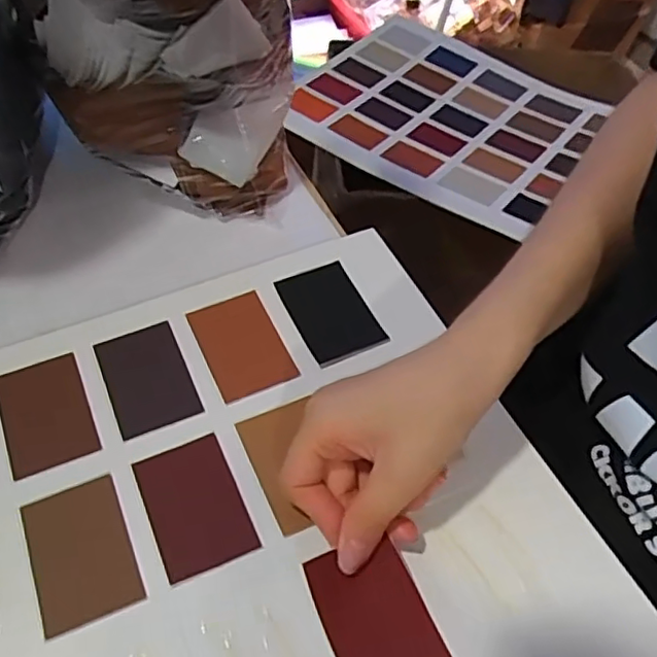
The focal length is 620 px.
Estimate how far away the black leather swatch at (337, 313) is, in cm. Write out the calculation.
Endpoints: (309, 270), (356, 354)
Real span ≈ 6.0 cm
Span in the image = √((356 - 309)² + (354 - 270)²) = 96 px
Depth = focal length · real span / span in the image = 620 · 6.0 / 96 = 38.8 cm
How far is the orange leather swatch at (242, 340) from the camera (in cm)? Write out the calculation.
Endpoints: (223, 301), (263, 390)
Real span ≈ 5.9 cm
Span in the image = √((263 - 223)² + (390 - 301)²) = 98 px
Depth = focal length · real span / span in the image = 620 · 5.9 / 98 = 37.3 cm
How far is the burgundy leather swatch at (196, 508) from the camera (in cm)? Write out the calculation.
Endpoints: (171, 449), (218, 566)
Real span ≈ 6.5 cm
Span in the image = √((218 - 171)² + (566 - 449)²) = 126 px
Depth = focal length · real span / span in the image = 620 · 6.5 / 126 = 32.0 cm
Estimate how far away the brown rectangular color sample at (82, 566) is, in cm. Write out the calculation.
Endpoints: (58, 492), (96, 620)
Real span ≈ 6.6 cm
Span in the image = √((96 - 58)² + (620 - 492)²) = 134 px
Depth = focal length · real span / span in the image = 620 · 6.6 / 134 = 30.5 cm
